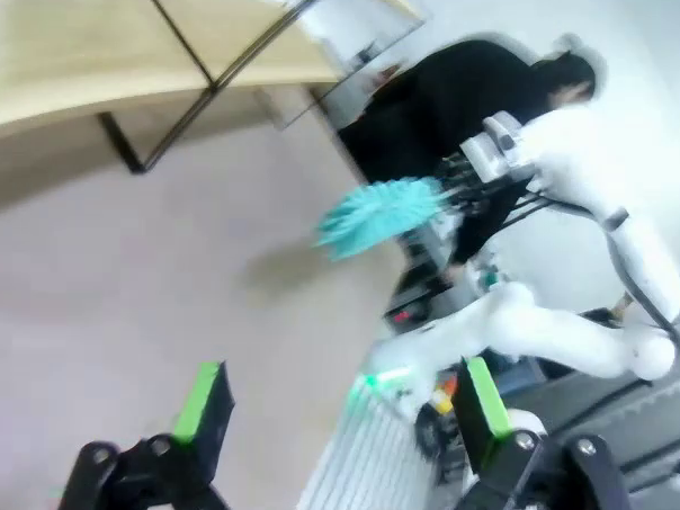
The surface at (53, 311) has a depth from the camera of 30 centimetres.
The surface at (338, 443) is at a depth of 72 centimetres.
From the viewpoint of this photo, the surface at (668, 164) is 188 centimetres away.
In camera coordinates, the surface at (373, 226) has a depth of 61 centimetres.
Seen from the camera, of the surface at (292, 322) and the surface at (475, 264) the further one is the surface at (475, 264).
